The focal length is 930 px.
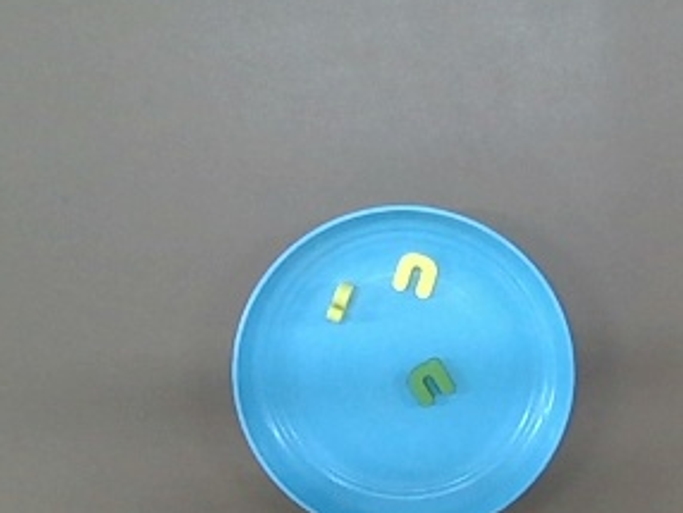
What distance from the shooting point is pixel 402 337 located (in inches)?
21.55

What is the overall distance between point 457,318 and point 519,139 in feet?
0.362

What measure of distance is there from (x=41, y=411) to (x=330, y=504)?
186mm

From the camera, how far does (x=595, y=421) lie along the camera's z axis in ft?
1.794

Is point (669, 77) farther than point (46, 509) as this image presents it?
No

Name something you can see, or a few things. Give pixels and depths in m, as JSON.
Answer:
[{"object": "blue plate", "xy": [371, 452], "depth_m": 0.555}]

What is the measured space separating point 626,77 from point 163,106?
0.880ft

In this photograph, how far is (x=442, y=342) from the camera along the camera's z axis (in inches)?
21.47

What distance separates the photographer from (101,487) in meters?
0.579

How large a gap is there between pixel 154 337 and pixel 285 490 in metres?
0.121

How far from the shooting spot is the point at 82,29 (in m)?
0.555

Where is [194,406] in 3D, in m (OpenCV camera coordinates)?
(-0.088, 0.092, 0.569)

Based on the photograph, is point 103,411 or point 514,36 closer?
point 514,36

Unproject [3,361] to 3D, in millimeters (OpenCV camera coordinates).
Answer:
(-203, 65, 577)

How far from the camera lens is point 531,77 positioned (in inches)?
21.00

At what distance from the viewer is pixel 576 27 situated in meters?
0.528

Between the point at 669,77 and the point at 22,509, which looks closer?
the point at 669,77

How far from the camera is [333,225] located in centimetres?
52.2
